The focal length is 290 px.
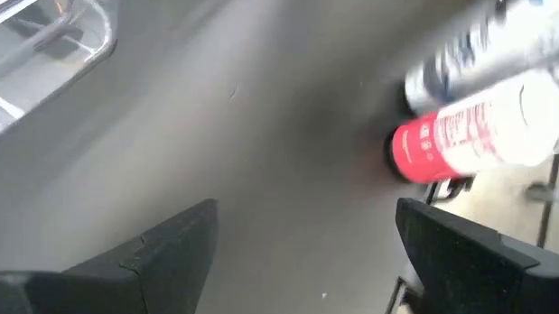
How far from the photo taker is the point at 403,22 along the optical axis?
13.77 inches

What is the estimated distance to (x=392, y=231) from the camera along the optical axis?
0.29 meters

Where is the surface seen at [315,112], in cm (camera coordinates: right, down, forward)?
(3.4, -4.3, 28.1)

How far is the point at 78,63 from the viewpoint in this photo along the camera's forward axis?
20.9 centimetres

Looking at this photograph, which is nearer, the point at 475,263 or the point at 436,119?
the point at 475,263

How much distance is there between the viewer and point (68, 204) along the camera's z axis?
0.633ft

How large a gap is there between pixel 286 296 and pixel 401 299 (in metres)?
0.12

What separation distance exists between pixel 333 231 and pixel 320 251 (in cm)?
2.2

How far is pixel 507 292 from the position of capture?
62 mm

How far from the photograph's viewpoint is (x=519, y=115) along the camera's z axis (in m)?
0.20

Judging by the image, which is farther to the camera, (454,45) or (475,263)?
(454,45)

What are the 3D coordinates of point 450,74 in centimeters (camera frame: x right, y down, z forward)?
(16.6, -8.0, 28.4)

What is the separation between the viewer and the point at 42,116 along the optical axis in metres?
0.20

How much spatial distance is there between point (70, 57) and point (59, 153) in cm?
7.0

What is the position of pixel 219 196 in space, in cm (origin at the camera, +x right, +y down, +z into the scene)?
(-4.7, 3.1, 23.3)

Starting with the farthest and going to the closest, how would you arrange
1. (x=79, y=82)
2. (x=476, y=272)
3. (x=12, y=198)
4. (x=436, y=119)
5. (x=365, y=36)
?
(x=365, y=36)
(x=436, y=119)
(x=79, y=82)
(x=12, y=198)
(x=476, y=272)

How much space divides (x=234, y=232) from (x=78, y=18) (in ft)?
0.65

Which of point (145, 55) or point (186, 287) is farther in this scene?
point (145, 55)

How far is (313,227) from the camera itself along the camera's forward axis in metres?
0.26

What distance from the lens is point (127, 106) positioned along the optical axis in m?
0.22

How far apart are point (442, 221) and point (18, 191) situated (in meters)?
0.23

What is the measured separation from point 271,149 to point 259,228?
6.8cm

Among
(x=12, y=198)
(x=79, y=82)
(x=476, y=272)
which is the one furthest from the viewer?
(x=79, y=82)
